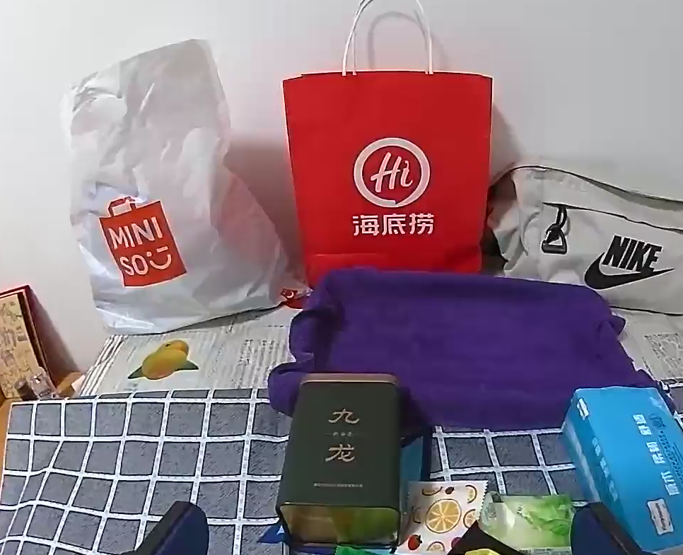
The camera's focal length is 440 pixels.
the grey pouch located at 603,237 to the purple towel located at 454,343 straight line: 0.25 m
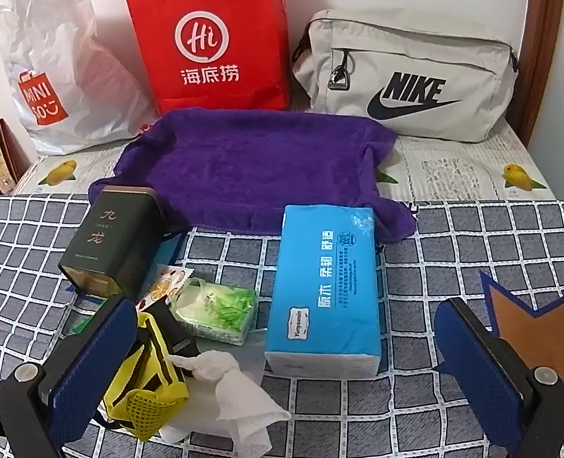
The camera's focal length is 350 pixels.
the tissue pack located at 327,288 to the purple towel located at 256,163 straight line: 0.26 m
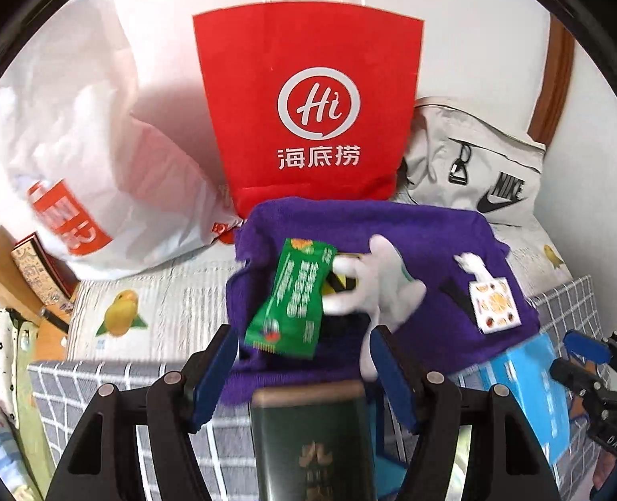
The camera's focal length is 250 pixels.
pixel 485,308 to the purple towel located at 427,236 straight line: 0.13 m
